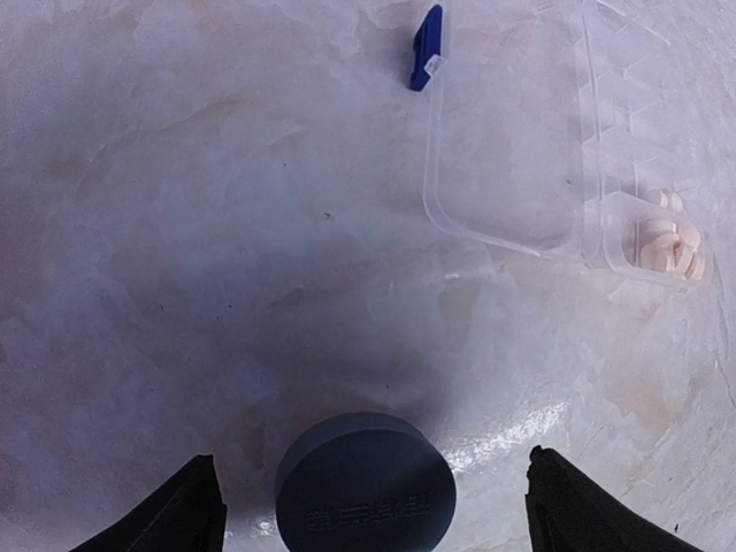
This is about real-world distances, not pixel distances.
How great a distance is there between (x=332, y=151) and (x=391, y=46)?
0.152 feet

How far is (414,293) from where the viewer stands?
0.403 feet

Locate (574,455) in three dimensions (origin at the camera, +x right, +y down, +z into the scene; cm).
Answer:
(7.9, 6.9, 13.2)

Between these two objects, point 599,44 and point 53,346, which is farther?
point 599,44

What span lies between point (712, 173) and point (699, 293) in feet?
0.232

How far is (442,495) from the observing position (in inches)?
3.93

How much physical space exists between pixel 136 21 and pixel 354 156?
0.318ft

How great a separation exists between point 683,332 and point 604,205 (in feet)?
0.251

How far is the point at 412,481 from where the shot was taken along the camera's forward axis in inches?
3.86

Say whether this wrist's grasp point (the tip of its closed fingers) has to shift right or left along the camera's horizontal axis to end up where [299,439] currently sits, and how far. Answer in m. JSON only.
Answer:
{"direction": "left", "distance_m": 0.021}

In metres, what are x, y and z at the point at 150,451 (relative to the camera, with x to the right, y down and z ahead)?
(-0.067, 0.053, 0.104)

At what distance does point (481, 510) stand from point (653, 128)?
0.183 metres

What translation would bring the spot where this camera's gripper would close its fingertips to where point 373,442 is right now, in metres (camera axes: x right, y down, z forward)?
(0.000, -0.009, 0.003)

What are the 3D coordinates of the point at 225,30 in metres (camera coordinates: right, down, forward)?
(-0.049, -0.084, 0.115)

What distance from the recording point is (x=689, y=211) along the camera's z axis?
154 mm

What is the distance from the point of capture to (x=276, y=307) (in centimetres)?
11.5

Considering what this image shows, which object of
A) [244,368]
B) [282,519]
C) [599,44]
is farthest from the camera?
[599,44]

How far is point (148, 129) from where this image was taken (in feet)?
0.358

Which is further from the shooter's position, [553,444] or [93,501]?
[553,444]

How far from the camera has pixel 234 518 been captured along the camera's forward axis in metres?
0.107

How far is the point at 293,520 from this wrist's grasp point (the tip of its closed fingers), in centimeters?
2.5

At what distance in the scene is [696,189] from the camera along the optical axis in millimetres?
156

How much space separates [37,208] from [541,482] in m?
0.167

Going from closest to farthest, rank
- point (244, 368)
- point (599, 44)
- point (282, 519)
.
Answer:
1. point (282, 519)
2. point (244, 368)
3. point (599, 44)

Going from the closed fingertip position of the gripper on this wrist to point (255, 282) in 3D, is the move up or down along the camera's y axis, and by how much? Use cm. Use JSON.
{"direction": "up", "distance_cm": 4.9}

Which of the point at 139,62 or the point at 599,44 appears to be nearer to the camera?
the point at 139,62

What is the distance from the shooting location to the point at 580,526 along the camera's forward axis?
6.5cm
